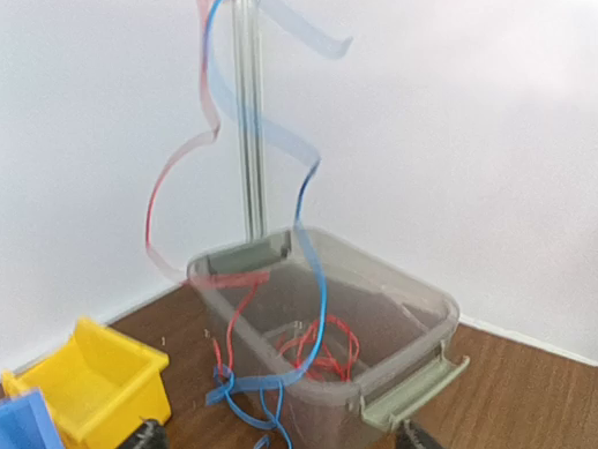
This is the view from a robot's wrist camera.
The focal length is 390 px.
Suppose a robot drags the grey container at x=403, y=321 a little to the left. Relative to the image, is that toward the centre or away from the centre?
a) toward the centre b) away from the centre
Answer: a
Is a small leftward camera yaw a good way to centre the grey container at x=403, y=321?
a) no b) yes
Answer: a
